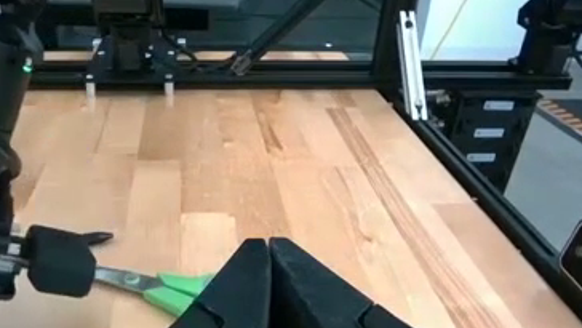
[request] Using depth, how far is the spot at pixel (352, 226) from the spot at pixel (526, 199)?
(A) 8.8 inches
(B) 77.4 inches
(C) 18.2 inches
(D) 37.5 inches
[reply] B
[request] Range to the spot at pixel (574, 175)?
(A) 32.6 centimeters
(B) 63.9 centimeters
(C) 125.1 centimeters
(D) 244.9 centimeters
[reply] D
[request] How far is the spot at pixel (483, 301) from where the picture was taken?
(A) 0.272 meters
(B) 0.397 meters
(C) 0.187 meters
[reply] B
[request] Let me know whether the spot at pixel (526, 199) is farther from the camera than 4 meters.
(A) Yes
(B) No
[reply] B
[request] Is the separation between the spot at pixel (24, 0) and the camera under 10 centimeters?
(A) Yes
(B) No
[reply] B
